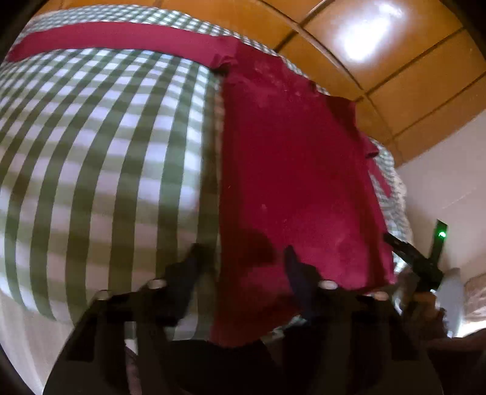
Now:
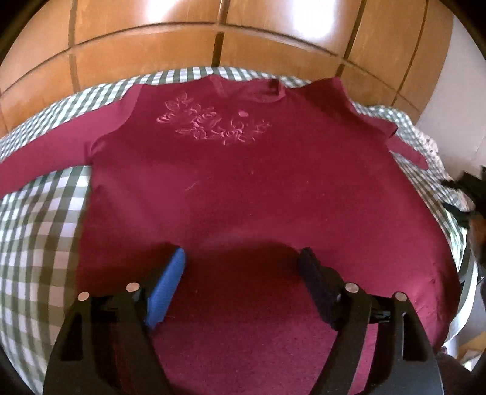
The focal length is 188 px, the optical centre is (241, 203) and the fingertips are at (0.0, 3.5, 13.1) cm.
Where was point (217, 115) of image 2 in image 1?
[284, 87]
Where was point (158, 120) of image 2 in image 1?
[255, 70]
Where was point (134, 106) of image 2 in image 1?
[233, 50]
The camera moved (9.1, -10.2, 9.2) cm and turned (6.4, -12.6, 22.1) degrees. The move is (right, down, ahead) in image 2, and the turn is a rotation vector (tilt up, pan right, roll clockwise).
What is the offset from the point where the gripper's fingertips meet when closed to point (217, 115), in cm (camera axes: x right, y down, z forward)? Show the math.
Match in image 1: (284, 87)
Lens distortion: large, but it has little effect on this depth
Without the rotation = (284, 87) rotated by (-6.4, 12.6, -22.1) degrees = (281, 94)
Disparity in x = 281 − 217 = 64 px
Pixels from centre = 281 − 241 = 40 px
Depth = (focal length × move right − pixels from centre × move ahead) ÷ disparity = (188 × 9.1 − 40 × 9.2) ÷ 64 = (1710.8 − 368) ÷ 64 = 1342.8 ÷ 64 = 21.0 cm
Right of the camera ≈ -3.0 cm
Down from the camera ≈ -10.8 cm
Offset = (right, down, depth) − fingertips = (-3.0, -10.8, 21.0) − (0.0, 3.5, 13.1) = (-3.0, -14.3, 7.9) cm
Between the fingers? no
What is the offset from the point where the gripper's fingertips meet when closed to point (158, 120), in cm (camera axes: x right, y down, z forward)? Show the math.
Match in image 1: (255, 70)
Lens distortion: large, but it has little effect on this depth
Without the rotation = (255, 70) rotated by (-6.4, 12.6, -22.1) degrees = (249, 94)
Disparity in x = 249 − 158 = 91 px
Pixels from centre = 249 − 241 = 8 px
Depth = (focal length × move right − pixels from centre × move ahead) ÷ disparity = (188 × 9.1 − 8 × 9.2) ÷ 91 = (1710.8 − 73.6) ÷ 91 = 1637.2 ÷ 91 = 18.0 cm
Right of the camera ≈ -9.3 cm
Down from the camera ≈ -9.3 cm
Offset = (right, down, depth) − fingertips = (-9.3, -9.3, 18.0) − (0.0, 3.5, 13.1) = (-9.3, -12.8, 4.9) cm
Between the fingers? no
